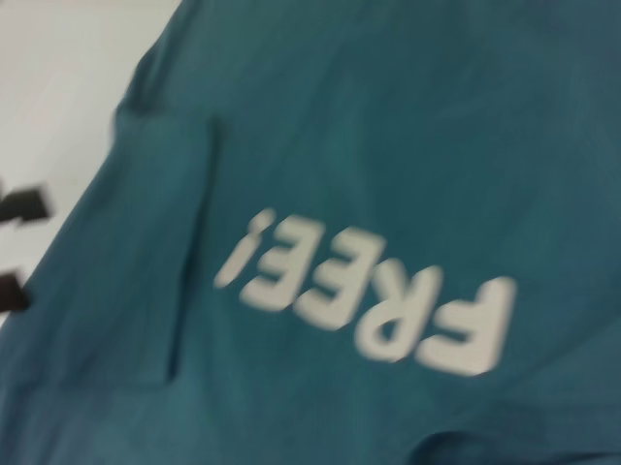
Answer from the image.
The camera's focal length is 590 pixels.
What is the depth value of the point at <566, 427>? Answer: ~251 millimeters.
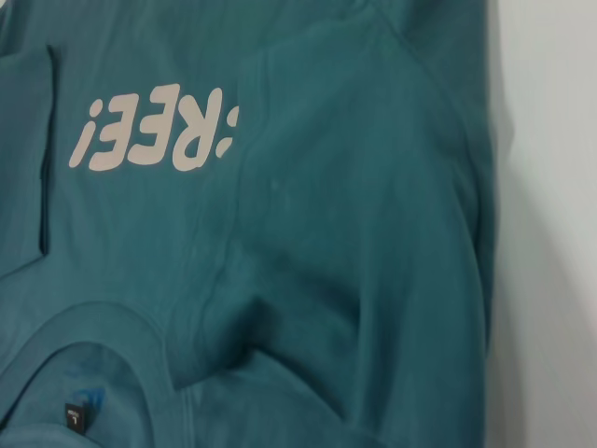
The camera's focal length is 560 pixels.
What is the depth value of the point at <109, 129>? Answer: ~388 millimeters.
